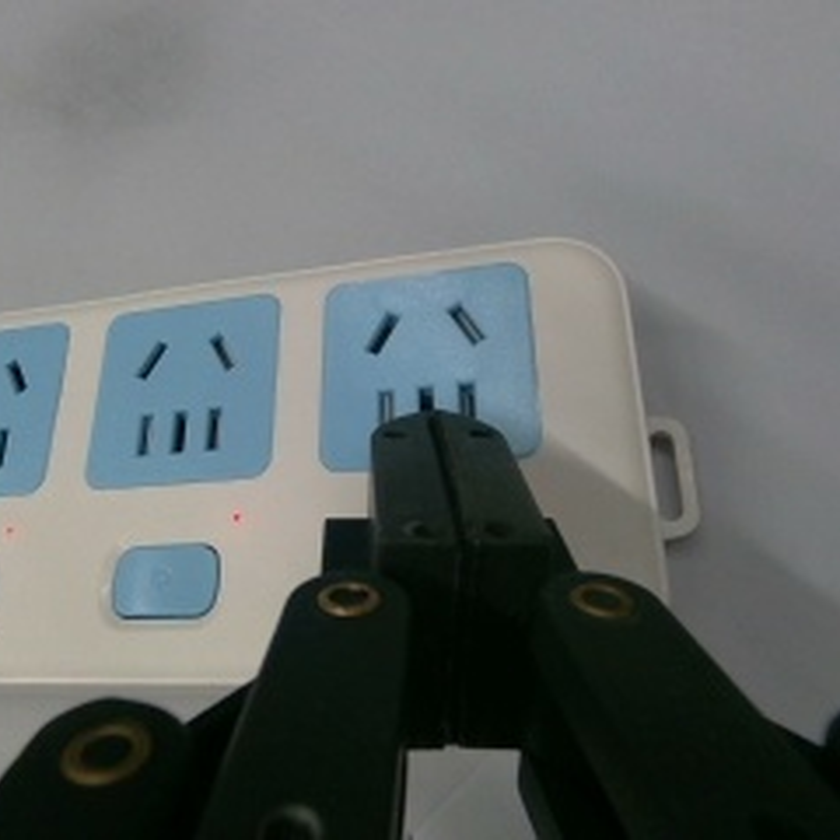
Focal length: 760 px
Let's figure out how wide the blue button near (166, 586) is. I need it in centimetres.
1.1 cm
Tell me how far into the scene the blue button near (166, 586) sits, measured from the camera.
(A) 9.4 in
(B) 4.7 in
B
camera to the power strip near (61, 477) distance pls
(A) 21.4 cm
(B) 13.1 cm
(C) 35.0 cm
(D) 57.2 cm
B
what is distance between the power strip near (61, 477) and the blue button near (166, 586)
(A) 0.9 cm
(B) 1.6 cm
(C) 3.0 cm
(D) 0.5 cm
C
